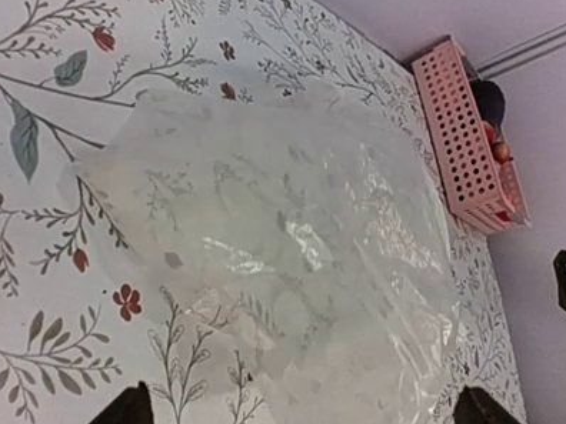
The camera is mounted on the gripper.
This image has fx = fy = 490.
Q1. Work out how far the basket near x=462, y=134 is from the spot at pixel x=175, y=404. (in centimeters) Number only.
A1. 58.1

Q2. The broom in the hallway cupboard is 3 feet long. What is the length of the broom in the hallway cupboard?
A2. The broom is 3 feet long.

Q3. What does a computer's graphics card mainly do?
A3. It produces the images that are shown on the screen.

Q4. What is the depth value of the spot at pixel x=473, y=349? (in centimeters) Number only.
A4. 58.6

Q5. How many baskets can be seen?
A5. One basket.

Q6. Give the depth of the basket near x=462, y=134 relative to the camera. (in centimeters) Number only.
A6. 67.0

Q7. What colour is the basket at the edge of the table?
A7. The basket is pink.

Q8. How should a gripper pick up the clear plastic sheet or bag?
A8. Pinch a raised fold gently.

